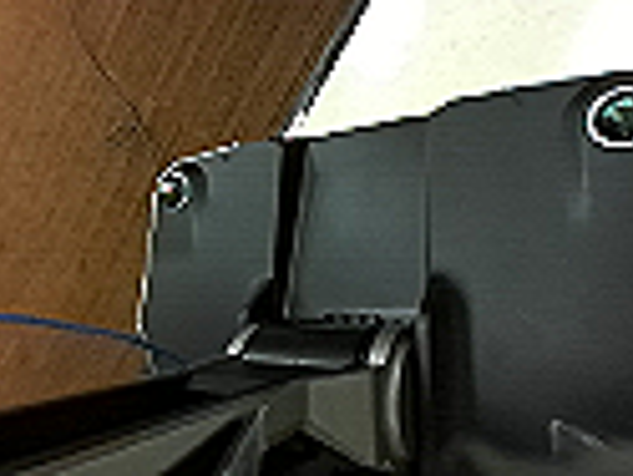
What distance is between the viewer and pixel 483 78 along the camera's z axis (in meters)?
0.752

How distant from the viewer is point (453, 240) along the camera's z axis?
430 mm

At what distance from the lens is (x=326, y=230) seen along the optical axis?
559 mm

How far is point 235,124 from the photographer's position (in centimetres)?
101.4

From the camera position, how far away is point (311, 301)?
542 mm

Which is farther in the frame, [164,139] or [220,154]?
[164,139]

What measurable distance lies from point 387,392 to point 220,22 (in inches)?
39.22

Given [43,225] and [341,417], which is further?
[43,225]

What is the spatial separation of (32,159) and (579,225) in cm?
143.6

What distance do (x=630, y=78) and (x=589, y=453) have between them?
360 mm

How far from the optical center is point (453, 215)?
1.431 ft

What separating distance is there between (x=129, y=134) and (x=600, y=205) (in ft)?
3.611

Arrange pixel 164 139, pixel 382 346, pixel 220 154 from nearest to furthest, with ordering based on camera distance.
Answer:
1. pixel 382 346
2. pixel 220 154
3. pixel 164 139

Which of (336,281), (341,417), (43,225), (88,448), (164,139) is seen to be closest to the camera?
(88,448)

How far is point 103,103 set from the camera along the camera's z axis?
49.01 inches

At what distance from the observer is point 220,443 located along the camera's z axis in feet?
0.743

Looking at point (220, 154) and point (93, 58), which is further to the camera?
point (93, 58)

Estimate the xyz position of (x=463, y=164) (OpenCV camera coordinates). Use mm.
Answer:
(145, -73, 445)

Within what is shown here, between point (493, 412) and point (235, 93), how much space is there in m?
0.863

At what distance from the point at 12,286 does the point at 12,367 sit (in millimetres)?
223

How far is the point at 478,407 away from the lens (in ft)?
1.264

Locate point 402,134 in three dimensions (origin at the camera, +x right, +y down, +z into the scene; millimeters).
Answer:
(103, -124, 540)

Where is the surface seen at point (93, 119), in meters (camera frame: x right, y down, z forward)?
(-0.596, -0.320, 1.257)
